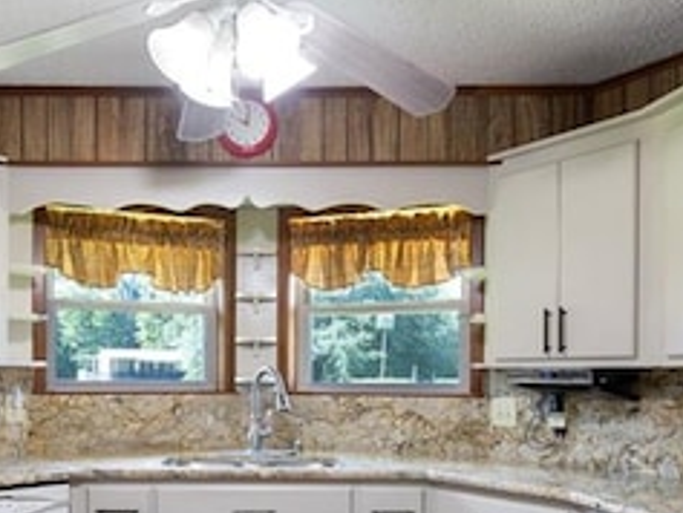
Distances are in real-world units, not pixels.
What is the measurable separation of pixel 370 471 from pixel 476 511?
16.2 inches

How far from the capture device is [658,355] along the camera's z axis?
2.69 meters

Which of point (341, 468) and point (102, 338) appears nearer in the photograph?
point (341, 468)

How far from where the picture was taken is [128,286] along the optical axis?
11.6ft

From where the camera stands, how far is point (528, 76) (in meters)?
3.36

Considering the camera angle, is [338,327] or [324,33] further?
[338,327]

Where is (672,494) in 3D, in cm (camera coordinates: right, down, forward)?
(104, 77, 250)

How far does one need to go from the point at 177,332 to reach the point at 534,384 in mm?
1621

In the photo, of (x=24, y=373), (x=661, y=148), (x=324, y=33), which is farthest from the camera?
(x=24, y=373)

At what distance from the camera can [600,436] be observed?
10.3ft

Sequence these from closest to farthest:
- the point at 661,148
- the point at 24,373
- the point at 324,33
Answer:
the point at 324,33 → the point at 661,148 → the point at 24,373

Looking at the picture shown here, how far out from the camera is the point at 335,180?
340 cm

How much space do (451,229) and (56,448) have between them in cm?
203

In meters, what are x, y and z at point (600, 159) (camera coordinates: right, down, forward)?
(0.91, -0.32, 2.96)

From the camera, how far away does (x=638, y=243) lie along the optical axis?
281cm

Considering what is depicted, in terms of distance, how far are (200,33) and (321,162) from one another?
4.79ft

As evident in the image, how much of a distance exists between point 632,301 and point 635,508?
0.84m

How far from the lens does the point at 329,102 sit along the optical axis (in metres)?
3.43

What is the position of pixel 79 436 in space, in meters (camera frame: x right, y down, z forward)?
(-1.20, 0.83, 3.31)

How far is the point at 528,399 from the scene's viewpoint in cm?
336

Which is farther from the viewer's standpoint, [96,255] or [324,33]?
[96,255]

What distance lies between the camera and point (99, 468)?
278cm

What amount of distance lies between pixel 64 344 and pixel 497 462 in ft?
6.58
